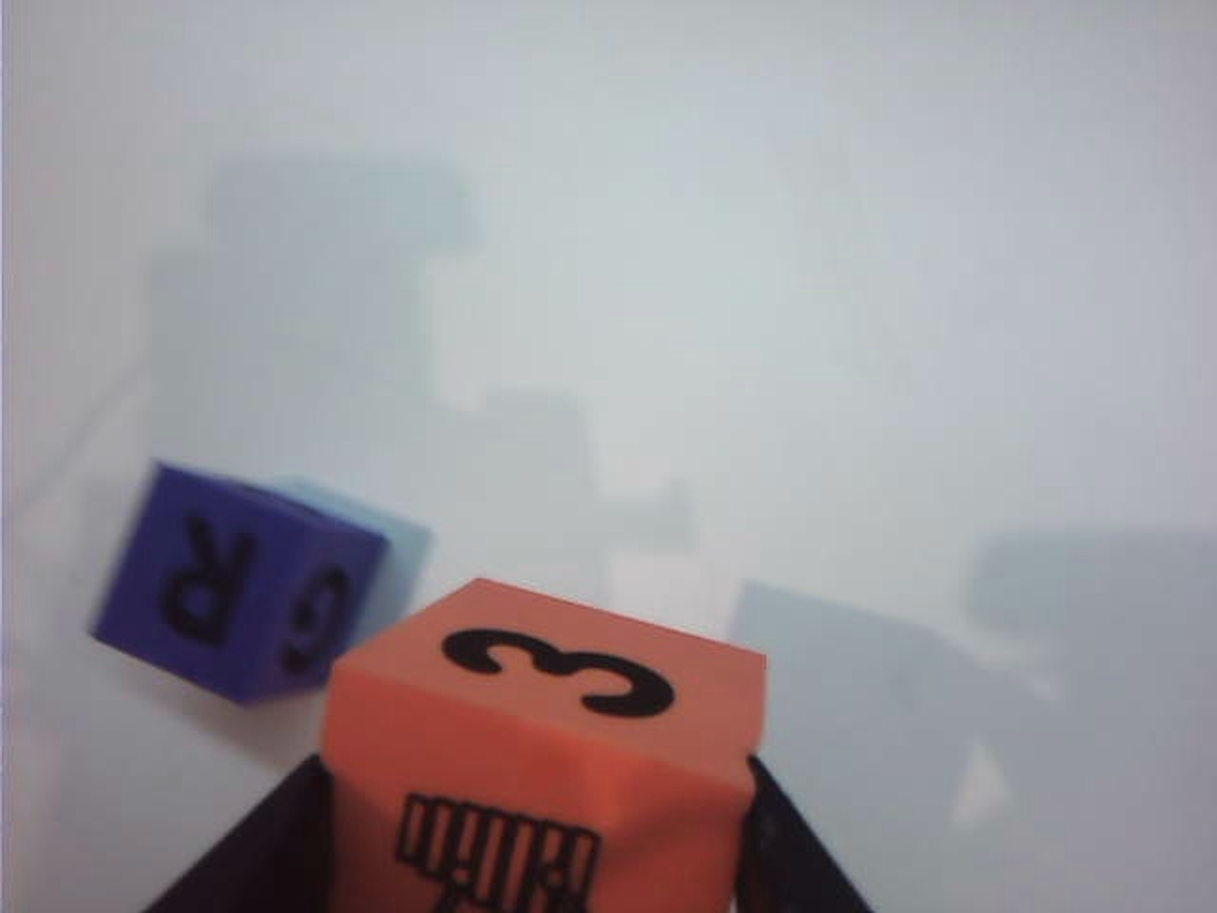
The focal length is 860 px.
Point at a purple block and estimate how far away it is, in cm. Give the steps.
Location: (246, 581)
Endpoints: (128, 540), (354, 636)
Apparent size = sqrt((354 - 128)^2 + (636 - 540)^2) = 246 px
Real size ≈ 7.0 cm
Depth = focal length * real size / apparent size = 860 * 7.0 / 246 = 24.5 cm
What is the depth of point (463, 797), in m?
0.090
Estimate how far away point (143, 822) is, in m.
0.278
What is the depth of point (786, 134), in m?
0.274
